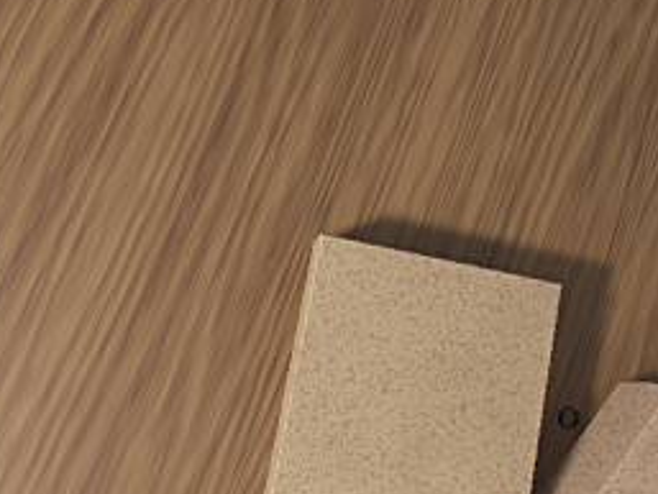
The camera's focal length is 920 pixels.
Please report the distance between the lens and the box seen at (395,492).
A: 0.170 m B: 0.077 m C: 0.373 m
=> C
What's the camera depth reading for the spot at (544,139)?
A: 0.197 m B: 0.430 m
=> B
What is the true 3D distance from the box seen at (395,492) to the spot at (183,326)?
A: 0.068 m B: 0.025 m C: 0.041 m D: 0.112 m
=> D
